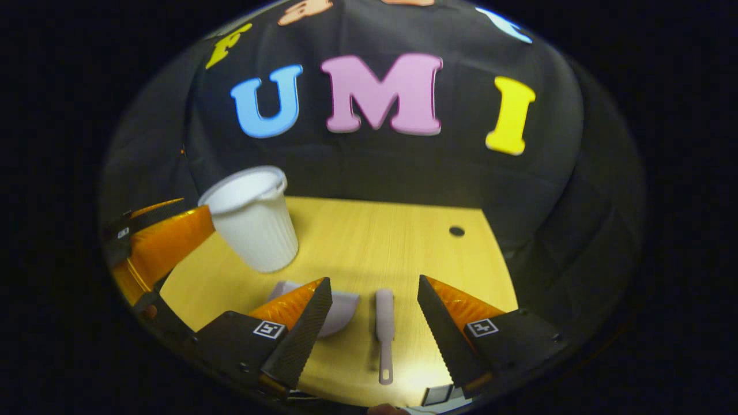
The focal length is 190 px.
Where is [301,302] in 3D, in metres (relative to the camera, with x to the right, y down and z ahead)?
(-0.041, 0.062, 0.094)

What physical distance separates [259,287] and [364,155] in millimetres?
387

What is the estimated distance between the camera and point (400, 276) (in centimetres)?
32.1

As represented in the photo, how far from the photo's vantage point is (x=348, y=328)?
23.5 centimetres

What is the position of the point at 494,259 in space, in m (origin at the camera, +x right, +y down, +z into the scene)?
(0.283, 0.121, 0.338)

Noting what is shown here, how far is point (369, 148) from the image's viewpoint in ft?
1.290

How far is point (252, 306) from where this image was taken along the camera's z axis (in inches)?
9.30

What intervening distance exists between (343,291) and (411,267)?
0.139m

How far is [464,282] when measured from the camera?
0.300m

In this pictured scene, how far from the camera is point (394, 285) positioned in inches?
12.03

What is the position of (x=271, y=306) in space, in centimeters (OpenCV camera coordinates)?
(-5.6, 6.1, 8.1)

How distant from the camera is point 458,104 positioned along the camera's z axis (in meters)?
0.280

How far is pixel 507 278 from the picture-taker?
287 millimetres

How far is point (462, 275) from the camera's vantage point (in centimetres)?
31.3
